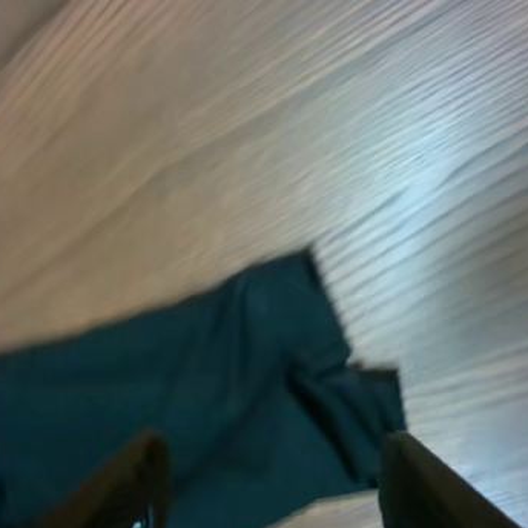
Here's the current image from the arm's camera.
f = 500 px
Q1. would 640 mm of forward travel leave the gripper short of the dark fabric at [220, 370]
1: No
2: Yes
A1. 1

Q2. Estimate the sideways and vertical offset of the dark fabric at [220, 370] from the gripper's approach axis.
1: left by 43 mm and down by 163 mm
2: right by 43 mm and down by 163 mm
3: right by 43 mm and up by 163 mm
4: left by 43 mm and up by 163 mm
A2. 1

